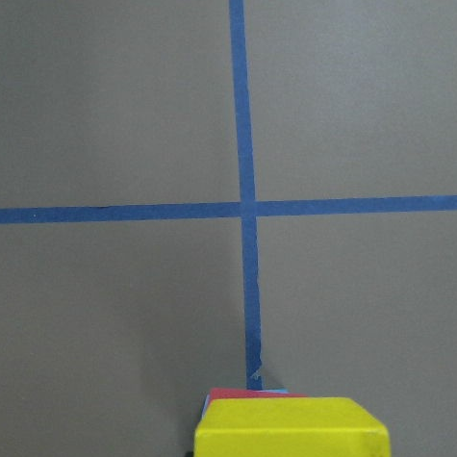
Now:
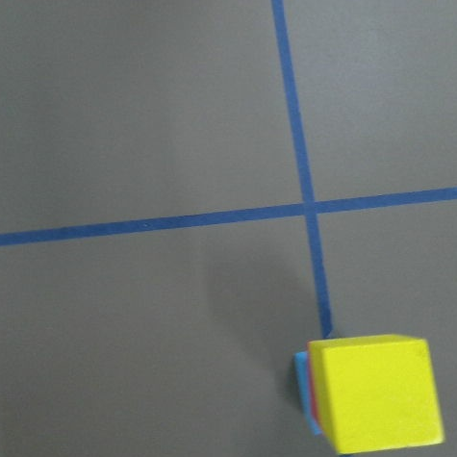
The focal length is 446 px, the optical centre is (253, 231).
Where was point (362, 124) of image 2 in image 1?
[324, 109]
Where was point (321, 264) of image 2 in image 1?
[256, 280]
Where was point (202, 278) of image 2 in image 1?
[103, 287]
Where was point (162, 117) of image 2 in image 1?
[73, 81]
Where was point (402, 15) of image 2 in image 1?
out of view
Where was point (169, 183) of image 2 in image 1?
[74, 163]
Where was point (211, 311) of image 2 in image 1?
[109, 330]
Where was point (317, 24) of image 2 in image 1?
out of view
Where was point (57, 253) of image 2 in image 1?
out of view
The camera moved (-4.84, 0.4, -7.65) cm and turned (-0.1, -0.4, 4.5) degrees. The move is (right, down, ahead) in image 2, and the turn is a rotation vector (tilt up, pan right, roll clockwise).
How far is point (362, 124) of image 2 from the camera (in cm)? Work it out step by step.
Same point in image 1: (324, 109)
Lens distortion: small
Corrected for the turn = (324, 109) rotated by (0.1, 0.4, -4.5) degrees = (317, 103)
Parallax in x = 317 - 362 = -45 px
Pixels from centre = 317 - 253 = 64 px
Depth = (focal length × move right - pixels from centre × move ahead) / parallax = (446 × (-4.84) - 64 × (-7.65)) / (-45) = (-2158.64 - (-489.6)) / (-45) = -1669.04 / (-45) = 37.1 cm
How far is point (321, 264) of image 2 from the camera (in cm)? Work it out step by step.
Same point in image 1: (256, 280)
Lens distortion: small
Corrected for the turn = (256, 280) rotated by (0.1, 0.4, -4.5) degrees = (263, 279)
Parallax in x = 263 - 321 = -58 px
Pixels from centre = 263 - 253 = 10 px
Depth = (focal length × move right - pixels from centre × move ahead) / parallax = (446 × (-4.84) - 10 × (-7.65)) / (-58) = (-2158.64 - (-76.5)) / (-58) = -2082.14 / (-58) = 35.9 cm
